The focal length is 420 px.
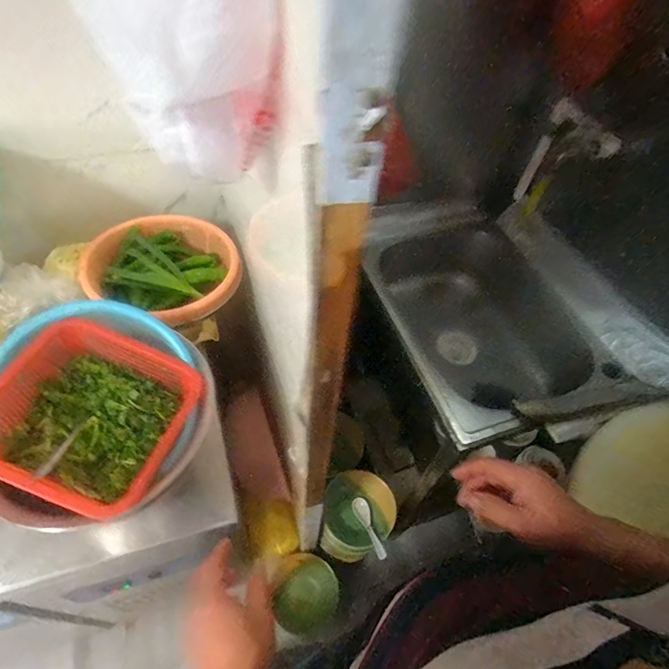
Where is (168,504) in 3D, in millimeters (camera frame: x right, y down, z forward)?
(-249, 256, 623)

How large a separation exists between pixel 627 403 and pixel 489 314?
1.508ft

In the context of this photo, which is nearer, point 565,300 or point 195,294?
point 195,294

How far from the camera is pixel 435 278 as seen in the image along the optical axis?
1.220 meters

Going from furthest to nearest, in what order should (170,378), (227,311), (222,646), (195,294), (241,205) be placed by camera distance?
(227,311), (241,205), (195,294), (170,378), (222,646)

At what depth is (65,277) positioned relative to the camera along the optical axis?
709 mm

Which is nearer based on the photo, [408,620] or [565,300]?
[408,620]

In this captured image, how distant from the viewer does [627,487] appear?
28.12 inches

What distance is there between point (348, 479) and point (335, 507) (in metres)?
0.082

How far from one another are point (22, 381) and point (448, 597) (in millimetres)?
569

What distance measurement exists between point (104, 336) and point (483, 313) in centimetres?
94.7

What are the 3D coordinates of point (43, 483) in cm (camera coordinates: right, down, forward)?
(-32.7, 16.7, 46.5)

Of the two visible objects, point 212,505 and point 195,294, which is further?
point 195,294

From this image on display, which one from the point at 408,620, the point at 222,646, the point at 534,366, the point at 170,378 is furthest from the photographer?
the point at 534,366

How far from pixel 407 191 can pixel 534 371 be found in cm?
59.0

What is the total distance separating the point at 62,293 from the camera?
683 millimetres

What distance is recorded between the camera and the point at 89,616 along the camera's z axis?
2.909 ft

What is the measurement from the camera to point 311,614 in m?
1.188

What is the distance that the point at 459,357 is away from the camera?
121.1 cm

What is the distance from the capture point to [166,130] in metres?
0.297

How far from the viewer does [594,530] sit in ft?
1.327

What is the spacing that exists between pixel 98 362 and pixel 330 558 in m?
0.936

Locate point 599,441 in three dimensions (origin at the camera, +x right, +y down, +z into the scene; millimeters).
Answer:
(464, 188, 743)
